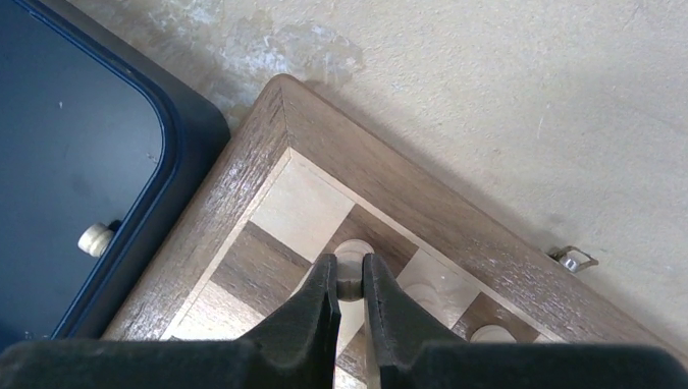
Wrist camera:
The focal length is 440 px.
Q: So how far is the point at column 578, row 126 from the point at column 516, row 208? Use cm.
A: ~4.4 centimeters.
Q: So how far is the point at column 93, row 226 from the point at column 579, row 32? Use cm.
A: ~22.3 centimeters.
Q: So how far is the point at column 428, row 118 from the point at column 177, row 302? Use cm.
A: ~13.1 centimeters.
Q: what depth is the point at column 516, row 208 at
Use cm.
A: ~19.5 centimeters.
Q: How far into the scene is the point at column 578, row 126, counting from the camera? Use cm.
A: ~19.0 centimeters.
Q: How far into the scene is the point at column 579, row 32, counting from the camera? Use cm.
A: ~18.6 centimeters.
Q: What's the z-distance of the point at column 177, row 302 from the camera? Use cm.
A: ~18.1 centimeters.
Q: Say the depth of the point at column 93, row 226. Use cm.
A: ~19.2 centimeters.
